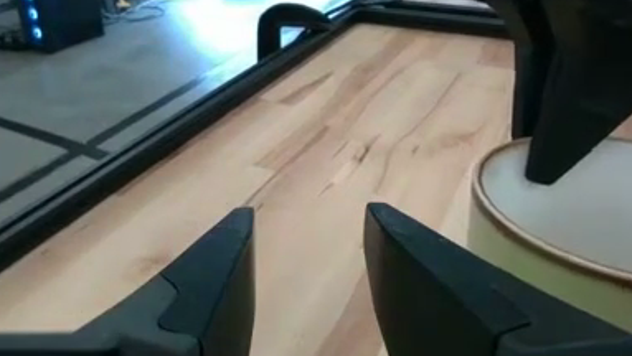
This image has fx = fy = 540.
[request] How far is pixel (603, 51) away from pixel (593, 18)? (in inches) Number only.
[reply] 0.6
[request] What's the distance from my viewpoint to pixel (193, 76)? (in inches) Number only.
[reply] 108.7
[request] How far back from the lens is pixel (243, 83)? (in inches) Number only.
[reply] 21.5
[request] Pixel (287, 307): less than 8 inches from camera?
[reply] Nope.
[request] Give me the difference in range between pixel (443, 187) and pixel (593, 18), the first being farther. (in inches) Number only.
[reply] 8.9
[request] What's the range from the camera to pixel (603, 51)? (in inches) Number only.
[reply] 7.7
